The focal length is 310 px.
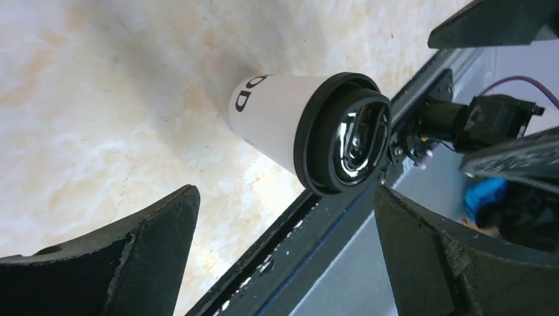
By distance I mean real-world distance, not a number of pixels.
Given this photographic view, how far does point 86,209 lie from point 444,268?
23.2 centimetres

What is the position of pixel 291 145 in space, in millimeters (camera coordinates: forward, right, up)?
(196, 8, 8)

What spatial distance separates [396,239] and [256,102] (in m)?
0.153

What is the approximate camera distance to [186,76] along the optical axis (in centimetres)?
23.9

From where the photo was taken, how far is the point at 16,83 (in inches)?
6.98

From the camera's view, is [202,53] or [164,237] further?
[202,53]

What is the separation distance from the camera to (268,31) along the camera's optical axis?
274mm

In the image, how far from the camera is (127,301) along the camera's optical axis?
0.277ft

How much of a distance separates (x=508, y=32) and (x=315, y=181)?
149 millimetres

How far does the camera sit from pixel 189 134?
25.6 cm

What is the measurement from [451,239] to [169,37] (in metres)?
0.219

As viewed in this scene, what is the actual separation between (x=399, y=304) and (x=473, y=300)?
53 millimetres

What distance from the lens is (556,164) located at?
127 mm

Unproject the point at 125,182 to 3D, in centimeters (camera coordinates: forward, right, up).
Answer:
(23.5, -11.8, -1.9)

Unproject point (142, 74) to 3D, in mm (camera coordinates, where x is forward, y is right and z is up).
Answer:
(219, -98, 60)

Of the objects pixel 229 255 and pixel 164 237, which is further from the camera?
pixel 229 255

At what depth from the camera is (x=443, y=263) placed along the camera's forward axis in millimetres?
82

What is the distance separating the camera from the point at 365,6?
0.346 meters

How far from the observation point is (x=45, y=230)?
0.692 ft

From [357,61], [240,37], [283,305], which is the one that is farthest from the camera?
[283,305]

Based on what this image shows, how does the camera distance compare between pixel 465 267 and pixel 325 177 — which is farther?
pixel 325 177

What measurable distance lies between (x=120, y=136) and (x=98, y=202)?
0.170 ft

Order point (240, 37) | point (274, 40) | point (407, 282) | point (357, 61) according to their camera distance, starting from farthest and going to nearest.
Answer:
point (357, 61)
point (274, 40)
point (240, 37)
point (407, 282)
